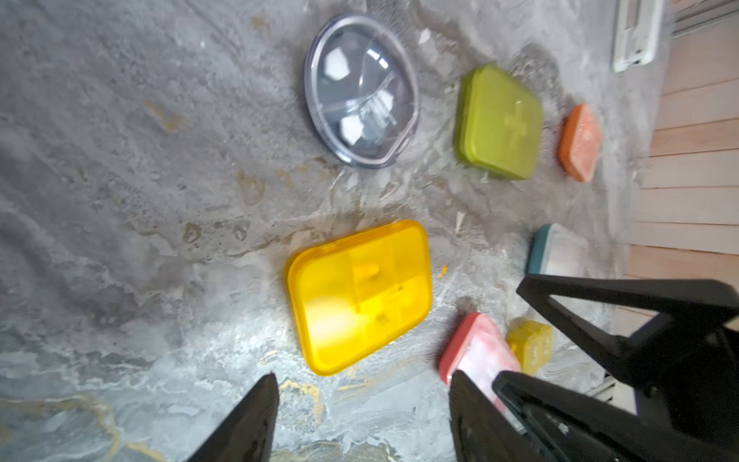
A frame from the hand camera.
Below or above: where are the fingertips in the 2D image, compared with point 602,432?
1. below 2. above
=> 2
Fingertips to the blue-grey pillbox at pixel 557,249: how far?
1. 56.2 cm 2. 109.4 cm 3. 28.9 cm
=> 3
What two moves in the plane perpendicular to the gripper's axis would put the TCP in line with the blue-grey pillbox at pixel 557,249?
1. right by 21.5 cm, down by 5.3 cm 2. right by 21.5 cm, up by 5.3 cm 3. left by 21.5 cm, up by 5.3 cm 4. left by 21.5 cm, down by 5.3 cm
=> 1
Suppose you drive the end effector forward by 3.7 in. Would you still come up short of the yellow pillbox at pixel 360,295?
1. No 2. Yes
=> 1
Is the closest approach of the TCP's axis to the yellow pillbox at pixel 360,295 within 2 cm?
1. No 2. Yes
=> 2
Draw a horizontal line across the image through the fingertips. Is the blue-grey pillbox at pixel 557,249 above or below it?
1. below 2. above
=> 2
